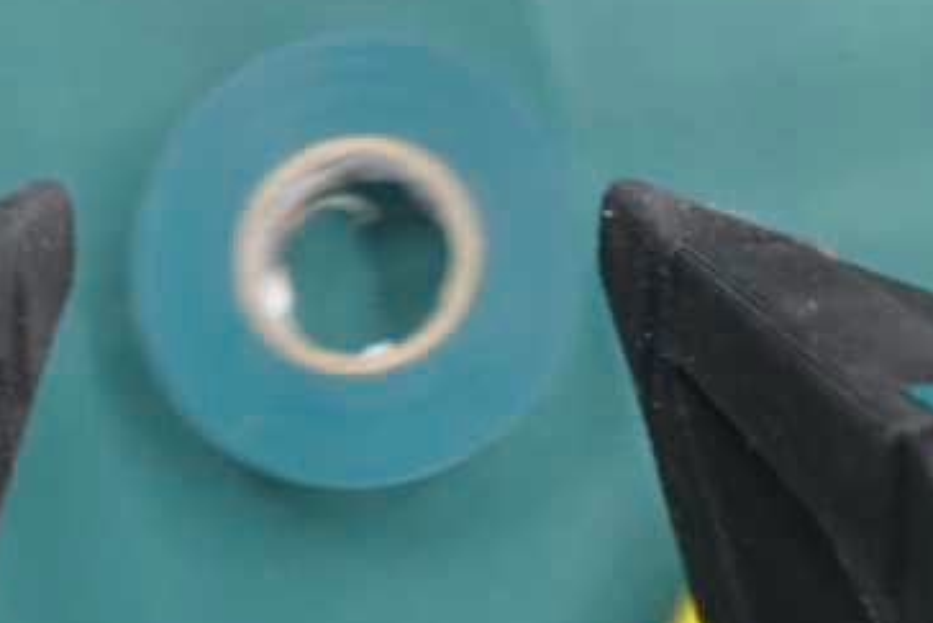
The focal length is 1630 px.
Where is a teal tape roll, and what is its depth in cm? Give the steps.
Pixel: (337, 111)
Edge pixels: (357, 39), (357, 485)
Apparent size = 485 - 39 = 446 px
True size ≈ 7.0 cm
Distance from the camera = focal length * true size / apparent size = 1630 * 7.0 / 446 = 25.6 cm
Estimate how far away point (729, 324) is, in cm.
12.5
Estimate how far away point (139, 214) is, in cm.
28.0
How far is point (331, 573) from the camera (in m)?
0.264
